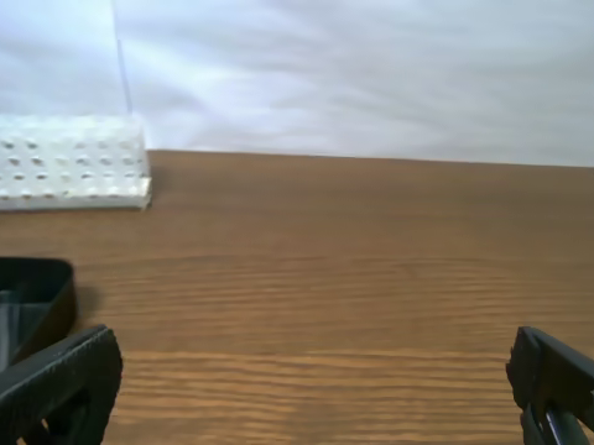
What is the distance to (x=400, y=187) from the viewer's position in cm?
54.8

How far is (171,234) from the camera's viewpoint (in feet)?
1.416

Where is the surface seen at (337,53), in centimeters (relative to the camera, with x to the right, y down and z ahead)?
(5.6, -23.0, 54.9)

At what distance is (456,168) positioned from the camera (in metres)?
0.608

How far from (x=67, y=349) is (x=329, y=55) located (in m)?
0.540

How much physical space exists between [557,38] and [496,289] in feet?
1.293

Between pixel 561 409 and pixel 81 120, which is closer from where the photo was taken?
pixel 561 409

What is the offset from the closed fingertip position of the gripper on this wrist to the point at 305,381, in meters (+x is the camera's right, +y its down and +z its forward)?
(0.001, 0.082, 0.186)

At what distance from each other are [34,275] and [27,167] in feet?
0.537

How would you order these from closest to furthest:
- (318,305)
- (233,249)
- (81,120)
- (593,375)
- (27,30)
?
(593,375)
(318,305)
(233,249)
(81,120)
(27,30)

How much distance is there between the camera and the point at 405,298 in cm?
36.1

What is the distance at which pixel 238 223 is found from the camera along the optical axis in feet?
1.495

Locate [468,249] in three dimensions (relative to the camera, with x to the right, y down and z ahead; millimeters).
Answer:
(188, 29, 432)

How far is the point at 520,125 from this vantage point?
60.5 cm

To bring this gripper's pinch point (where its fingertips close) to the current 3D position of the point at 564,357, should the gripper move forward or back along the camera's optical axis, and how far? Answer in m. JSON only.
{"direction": "back", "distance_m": 0.025}

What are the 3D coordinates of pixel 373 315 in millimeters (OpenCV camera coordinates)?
(65, 80, 341)

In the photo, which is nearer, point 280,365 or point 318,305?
point 280,365

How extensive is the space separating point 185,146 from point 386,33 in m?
0.329

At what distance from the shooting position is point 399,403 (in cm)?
27.1

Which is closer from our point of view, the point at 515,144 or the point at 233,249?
the point at 233,249

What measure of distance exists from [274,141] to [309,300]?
0.329 m

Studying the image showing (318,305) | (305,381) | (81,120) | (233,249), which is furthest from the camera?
(81,120)

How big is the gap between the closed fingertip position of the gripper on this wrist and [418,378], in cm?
22.5

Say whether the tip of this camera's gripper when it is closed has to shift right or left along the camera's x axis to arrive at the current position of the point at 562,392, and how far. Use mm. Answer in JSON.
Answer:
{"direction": "right", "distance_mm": 43}

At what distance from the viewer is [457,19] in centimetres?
52.5

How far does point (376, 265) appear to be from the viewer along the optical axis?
1.312ft

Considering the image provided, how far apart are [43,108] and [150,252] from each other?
336 millimetres
